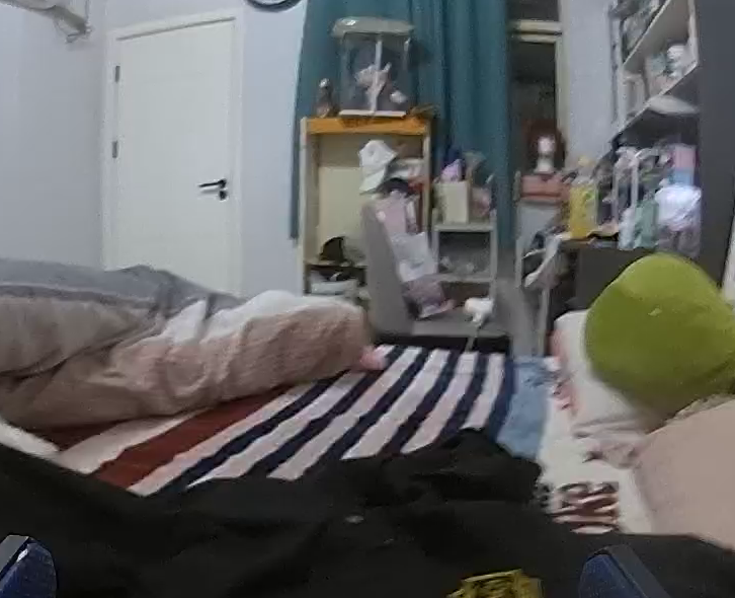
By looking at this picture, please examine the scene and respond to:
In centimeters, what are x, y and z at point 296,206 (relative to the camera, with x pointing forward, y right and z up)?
(347.3, -39.6, 52.5)

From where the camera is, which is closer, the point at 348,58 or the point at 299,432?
the point at 299,432

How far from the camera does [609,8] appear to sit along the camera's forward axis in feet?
9.762

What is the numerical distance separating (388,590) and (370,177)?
270.5 centimetres

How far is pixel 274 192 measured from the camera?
3549 millimetres

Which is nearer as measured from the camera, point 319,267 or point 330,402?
point 330,402

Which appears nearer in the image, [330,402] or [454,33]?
[330,402]

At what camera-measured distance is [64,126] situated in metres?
3.413

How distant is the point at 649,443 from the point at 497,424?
30.1cm

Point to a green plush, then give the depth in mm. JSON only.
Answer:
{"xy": [672, 330], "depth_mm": 901}

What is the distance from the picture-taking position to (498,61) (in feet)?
10.129

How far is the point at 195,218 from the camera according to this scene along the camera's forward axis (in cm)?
368.7

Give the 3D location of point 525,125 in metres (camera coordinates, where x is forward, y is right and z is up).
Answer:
(3.255, 0.873, 0.959)

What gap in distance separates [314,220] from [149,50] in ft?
5.368

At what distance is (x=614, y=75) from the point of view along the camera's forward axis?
10.063 feet

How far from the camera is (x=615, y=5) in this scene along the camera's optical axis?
2720 mm

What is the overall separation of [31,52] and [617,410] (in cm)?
355.7

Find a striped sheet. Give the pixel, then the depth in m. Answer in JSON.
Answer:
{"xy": [328, 422], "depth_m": 1.040}

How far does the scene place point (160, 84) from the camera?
3650 mm
